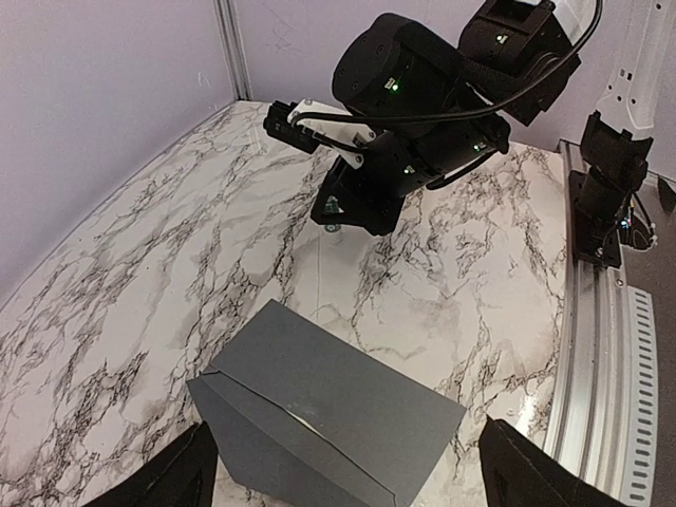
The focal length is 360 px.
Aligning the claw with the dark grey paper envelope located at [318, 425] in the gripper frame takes 2.3 cm to the left and 14.9 cm down.
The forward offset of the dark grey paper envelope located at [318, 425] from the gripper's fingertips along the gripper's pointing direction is 12.9 cm.
